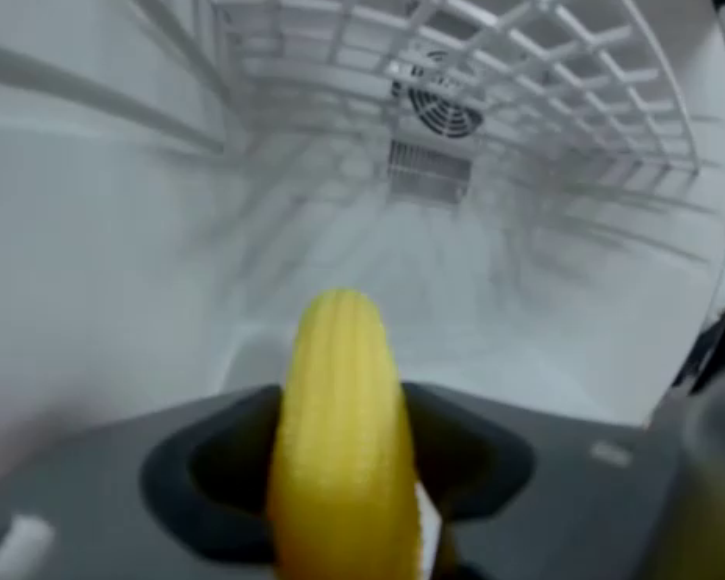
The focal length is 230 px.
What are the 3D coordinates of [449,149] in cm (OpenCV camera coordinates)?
(8.0, -12.4, 18.5)

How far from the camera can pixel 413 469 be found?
0.249 ft

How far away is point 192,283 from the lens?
108 mm

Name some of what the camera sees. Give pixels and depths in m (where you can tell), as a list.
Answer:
- fan vent (438, 114): 0.167 m
- wire shelf (461, 11)
- corn (336, 388): 0.084 m

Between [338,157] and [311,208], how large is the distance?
0.152 feet

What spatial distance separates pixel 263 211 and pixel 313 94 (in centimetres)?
10.0

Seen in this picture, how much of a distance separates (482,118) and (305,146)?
0.16m

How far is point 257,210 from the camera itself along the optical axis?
0.545 ft

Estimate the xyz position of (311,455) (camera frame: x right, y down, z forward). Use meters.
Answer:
(-0.016, 0.055, 0.069)

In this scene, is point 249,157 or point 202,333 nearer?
point 202,333

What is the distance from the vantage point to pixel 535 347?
0.855 ft

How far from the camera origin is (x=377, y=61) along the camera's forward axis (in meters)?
0.14

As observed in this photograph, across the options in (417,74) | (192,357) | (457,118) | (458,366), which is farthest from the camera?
(458,366)

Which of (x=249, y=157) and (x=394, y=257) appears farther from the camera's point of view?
(x=394, y=257)

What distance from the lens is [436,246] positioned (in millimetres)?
221

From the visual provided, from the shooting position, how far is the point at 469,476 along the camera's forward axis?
0.186ft

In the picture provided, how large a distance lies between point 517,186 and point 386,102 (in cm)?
16.6

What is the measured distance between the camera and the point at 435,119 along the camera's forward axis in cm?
16.9
